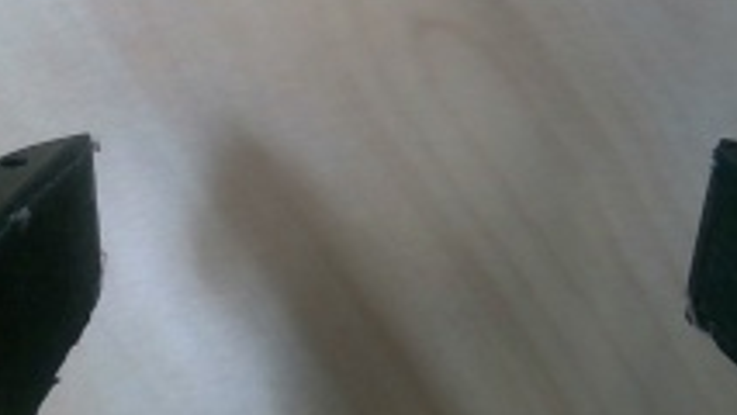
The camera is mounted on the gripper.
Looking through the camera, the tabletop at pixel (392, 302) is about 129mm away.
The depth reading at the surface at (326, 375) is 130mm.
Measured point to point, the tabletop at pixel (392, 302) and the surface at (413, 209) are 16mm apart.
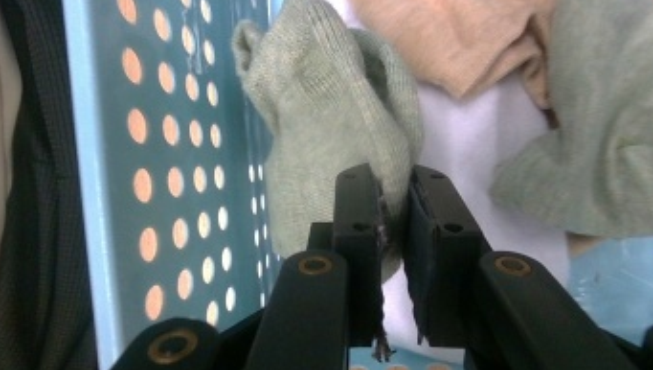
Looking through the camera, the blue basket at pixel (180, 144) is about 128mm away.
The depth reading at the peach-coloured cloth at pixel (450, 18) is 139mm.
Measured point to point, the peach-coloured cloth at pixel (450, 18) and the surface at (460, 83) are 25mm apart.
